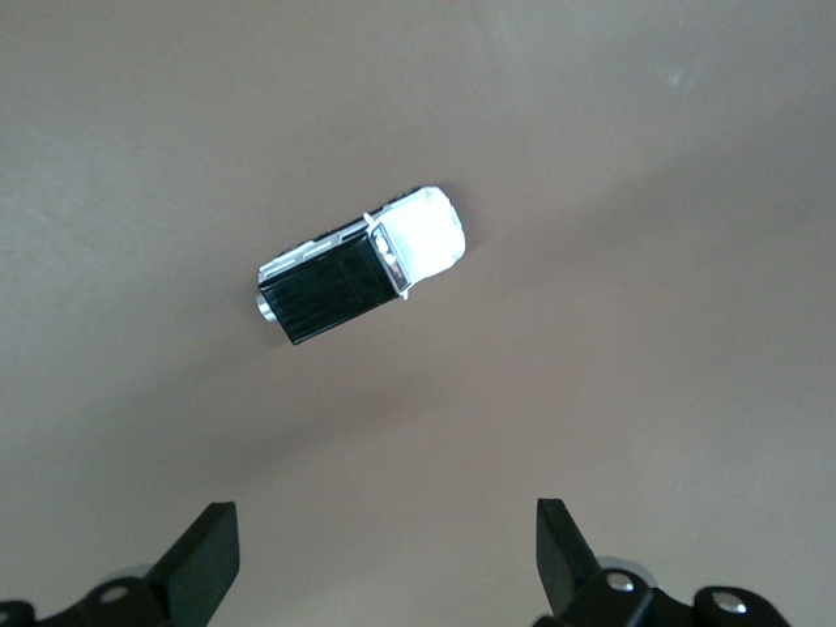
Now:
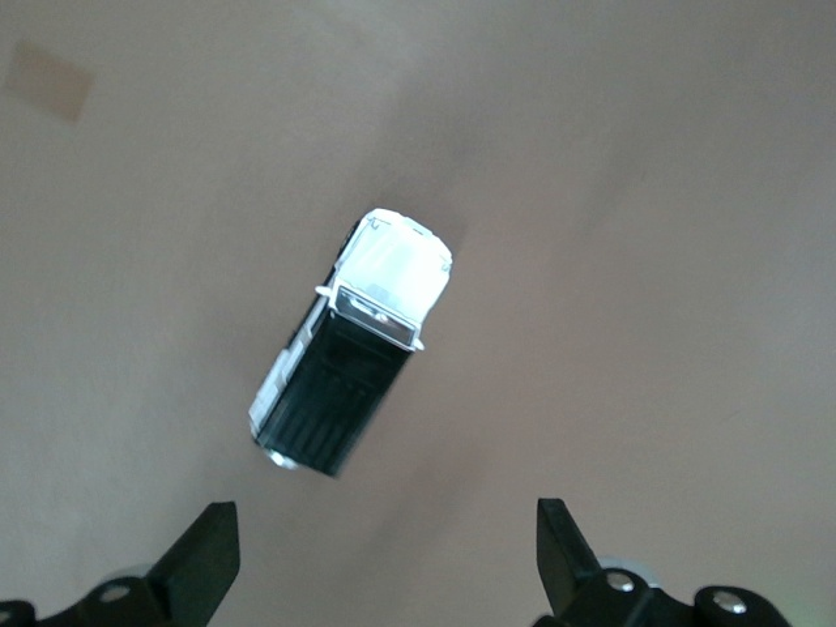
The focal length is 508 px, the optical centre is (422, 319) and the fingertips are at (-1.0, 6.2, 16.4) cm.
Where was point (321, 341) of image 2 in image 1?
[346, 250]
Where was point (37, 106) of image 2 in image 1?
out of view
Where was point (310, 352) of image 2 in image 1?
[333, 252]
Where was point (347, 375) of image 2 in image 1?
[348, 282]
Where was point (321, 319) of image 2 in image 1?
[355, 236]
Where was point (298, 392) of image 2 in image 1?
[308, 272]
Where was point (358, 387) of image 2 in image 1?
[350, 295]
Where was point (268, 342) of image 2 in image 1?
[303, 229]
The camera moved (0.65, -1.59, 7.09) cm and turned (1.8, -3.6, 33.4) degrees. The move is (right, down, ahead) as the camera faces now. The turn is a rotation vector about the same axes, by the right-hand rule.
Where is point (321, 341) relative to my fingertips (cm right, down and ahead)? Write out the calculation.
Same point in image 1: (346, 250)
Lens distortion: small
Without the rotation = (346, 250) rotated by (-1.8, 3.6, -33.4) degrees = (356, 309)
Disparity in x = 356 - 321 = 35 px
Pixels from centre = 356 - 422 = -66 px
Depth = (focal length * move right - pixels from centre * move ahead) / disparity = (508 * 0.65 - (-66) * 7.09) / 35 = (330.2 - (-467.94)) / 35 = 798.14 / 35 = 22.8 cm
Right of the camera = (x - centre x) * depth / focal length = (321 - 422) * 22.8 / 508 = -4.5 cm
Down from the camera = (y - centre y) * depth / focal length = (341 - 319) * 22.8 / 508 = 1.0 cm
From the fingertips = (right, down, depth) - fingertips = (-4.5, 1.0, 22.8) - (-1.0, 6.2, 16.4) = (-3.5, -5.2, 6.4) cm
Between the fingers? no
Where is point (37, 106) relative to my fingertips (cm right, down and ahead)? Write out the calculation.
Same point in image 1: out of view, so can't triangulate
Estimated depth ~ 22.2 cm
Right of the camera ~ -17.0 cm
Down from the camera ~ -9.4 cm
From the fingertips = (right, down, depth) - fingertips = (-17.0, -9.4, 22.2) - (-1.0, 6.2, 16.4) = (-16.0, -15.6, 5.8) cm
Between the fingers? no
